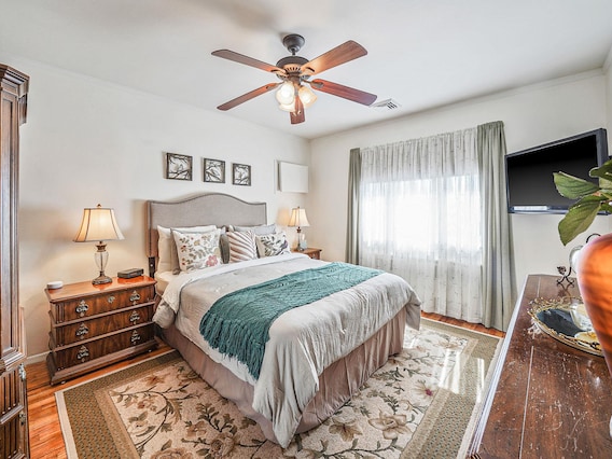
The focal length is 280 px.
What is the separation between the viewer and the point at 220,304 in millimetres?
2007

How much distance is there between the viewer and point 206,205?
3541 mm

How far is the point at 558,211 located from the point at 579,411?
7.68 ft

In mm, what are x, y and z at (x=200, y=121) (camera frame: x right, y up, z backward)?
(-1355, 1393, -3563)

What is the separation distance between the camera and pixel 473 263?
3.38 metres

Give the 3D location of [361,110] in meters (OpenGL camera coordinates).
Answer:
(0.72, 1.54, -3.64)

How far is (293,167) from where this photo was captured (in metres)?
4.72

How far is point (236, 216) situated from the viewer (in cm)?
387

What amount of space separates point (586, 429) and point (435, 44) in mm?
2549

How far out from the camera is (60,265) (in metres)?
2.57

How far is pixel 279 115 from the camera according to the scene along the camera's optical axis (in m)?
3.86

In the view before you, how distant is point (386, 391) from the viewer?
2.12 m

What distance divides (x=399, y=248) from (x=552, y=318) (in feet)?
8.88

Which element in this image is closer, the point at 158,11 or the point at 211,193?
the point at 158,11

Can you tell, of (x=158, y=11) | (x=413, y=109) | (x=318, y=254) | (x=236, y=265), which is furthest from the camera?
(x=318, y=254)

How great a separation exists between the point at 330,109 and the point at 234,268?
235 cm

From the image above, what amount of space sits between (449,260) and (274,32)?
123 inches

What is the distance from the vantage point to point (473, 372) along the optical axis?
2380 mm

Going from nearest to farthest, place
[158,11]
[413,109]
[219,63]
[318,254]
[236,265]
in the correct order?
1. [158,11]
2. [219,63]
3. [236,265]
4. [413,109]
5. [318,254]

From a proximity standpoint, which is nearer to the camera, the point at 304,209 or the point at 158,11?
the point at 158,11

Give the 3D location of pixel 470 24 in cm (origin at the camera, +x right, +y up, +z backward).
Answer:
(118, 147, -203)

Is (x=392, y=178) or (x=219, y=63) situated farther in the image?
(x=392, y=178)

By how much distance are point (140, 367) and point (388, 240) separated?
3.30 metres
